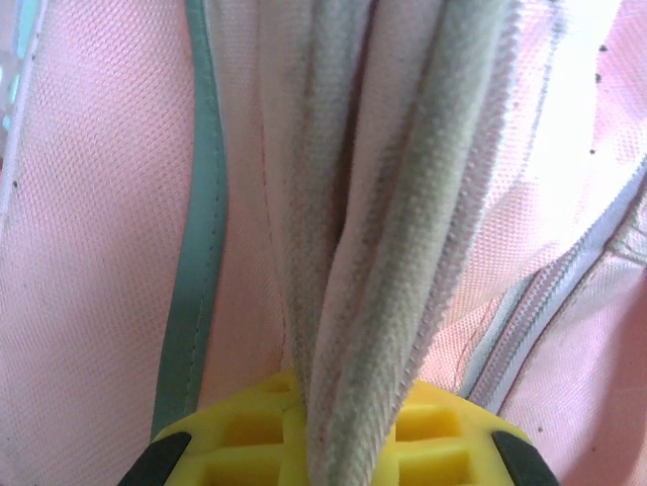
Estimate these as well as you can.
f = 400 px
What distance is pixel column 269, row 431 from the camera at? ~7.0 cm
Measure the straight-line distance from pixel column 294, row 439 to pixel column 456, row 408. ~2.8 cm
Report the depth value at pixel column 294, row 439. ~6.3 cm
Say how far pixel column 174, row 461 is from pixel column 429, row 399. ~4.2 cm
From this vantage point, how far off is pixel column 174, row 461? ~5.7 cm
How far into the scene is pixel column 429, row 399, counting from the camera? ~7.0 cm
